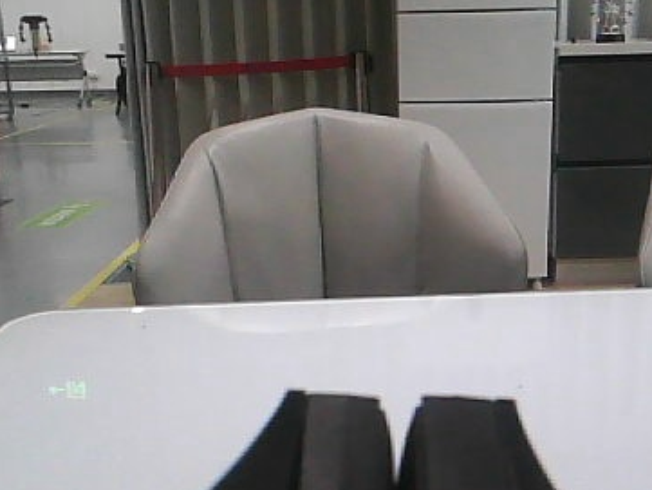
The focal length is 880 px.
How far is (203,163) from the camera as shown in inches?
45.94

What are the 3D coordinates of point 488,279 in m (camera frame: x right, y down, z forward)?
(0.205, 0.043, 1.104)

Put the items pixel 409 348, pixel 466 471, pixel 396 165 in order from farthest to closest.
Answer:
pixel 396 165
pixel 409 348
pixel 466 471

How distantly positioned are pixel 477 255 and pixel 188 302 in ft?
1.191

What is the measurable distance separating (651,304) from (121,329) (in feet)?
1.705

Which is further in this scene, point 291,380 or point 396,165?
point 396,165

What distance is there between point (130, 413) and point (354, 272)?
1.822ft

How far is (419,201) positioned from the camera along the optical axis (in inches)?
46.01

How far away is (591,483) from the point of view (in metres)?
0.533

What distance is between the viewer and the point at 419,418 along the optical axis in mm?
109

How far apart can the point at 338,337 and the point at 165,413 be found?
20.0 centimetres

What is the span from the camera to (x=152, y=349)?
81.0 centimetres

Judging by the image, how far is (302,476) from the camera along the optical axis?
0.097m

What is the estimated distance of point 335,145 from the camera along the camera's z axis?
120.7 centimetres

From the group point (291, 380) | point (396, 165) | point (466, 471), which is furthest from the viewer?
point (396, 165)

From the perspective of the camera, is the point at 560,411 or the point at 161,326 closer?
the point at 560,411

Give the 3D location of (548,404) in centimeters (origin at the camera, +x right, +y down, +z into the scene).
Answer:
(16.6, 11.9, 64.8)

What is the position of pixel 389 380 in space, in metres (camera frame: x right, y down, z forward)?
(0.051, 0.110, 0.712)

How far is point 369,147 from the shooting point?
3.924 feet

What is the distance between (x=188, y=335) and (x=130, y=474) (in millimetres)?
271

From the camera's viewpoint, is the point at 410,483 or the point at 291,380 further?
the point at 291,380

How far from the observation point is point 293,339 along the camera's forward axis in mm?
820

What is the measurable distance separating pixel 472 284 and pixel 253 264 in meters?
0.285
